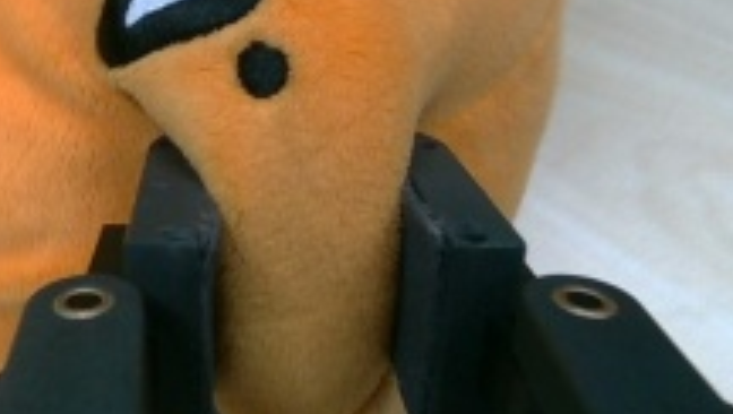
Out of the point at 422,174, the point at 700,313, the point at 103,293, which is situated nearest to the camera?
the point at 103,293

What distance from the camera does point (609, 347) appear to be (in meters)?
0.067

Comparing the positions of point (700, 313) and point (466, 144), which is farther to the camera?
point (700, 313)

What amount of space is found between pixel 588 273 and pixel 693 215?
3.2 cm

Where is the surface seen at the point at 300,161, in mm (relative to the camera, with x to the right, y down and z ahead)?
(-7, -5, 77)

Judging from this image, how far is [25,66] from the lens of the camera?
7.8 centimetres

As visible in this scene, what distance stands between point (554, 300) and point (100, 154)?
0.166 feet

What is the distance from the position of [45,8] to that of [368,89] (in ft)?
0.120

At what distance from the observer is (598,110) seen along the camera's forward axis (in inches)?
8.00

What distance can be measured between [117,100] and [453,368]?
4.6 cm

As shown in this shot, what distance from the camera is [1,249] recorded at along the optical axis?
0.271 ft

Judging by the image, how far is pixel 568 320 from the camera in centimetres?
7.1

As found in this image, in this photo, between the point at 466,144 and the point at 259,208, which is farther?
the point at 466,144

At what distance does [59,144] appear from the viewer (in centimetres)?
8.0

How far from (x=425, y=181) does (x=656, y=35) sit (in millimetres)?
158

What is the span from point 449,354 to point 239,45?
3.8 centimetres

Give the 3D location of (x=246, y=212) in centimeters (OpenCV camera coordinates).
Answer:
(-1.3, 0.1, 7.7)

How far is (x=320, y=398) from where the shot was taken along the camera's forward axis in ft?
0.290

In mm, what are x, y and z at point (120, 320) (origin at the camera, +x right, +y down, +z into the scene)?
(-22, 10, 63)

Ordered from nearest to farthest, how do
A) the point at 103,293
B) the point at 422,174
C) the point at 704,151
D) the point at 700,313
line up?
the point at 103,293
the point at 422,174
the point at 700,313
the point at 704,151

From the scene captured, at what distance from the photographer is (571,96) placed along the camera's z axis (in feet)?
0.669

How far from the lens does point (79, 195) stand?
3.25 inches

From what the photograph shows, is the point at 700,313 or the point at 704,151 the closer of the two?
the point at 700,313
